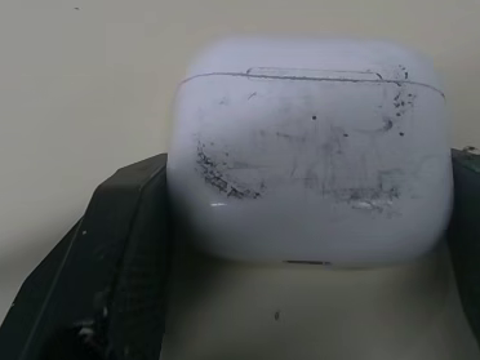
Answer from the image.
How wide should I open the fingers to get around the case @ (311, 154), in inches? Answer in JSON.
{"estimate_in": 1.9}
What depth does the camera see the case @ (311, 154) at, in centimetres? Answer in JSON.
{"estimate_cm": 8.3}
